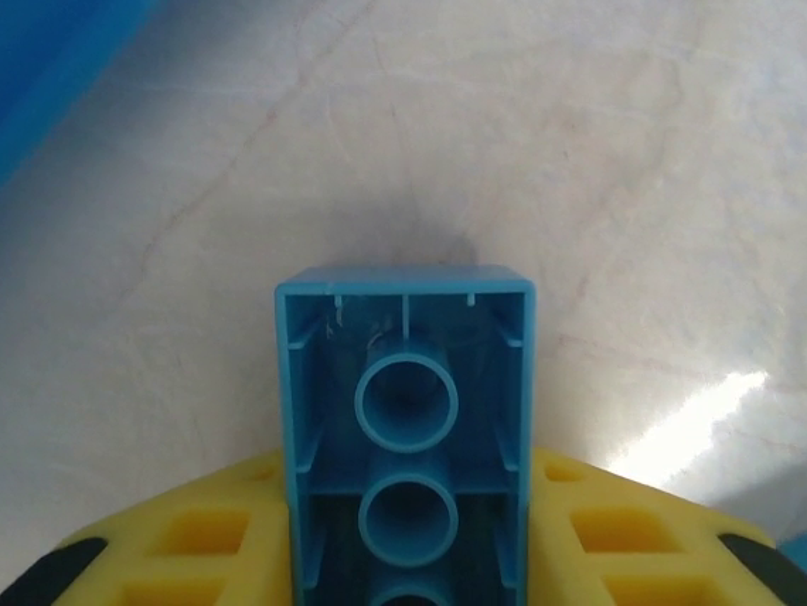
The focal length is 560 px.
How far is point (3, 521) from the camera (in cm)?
9.6
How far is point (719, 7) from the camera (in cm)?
8.8
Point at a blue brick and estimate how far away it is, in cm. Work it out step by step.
Pixel: (446, 517)
Opposite edges: (285, 436), (528, 436)
Size in the image = 528 - 285 = 243 px
Physical size ≈ 3.0 cm
Depth = focal length · physical size / size in the image = 560 · 3.0 / 243 = 6.9 cm
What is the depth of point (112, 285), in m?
0.09
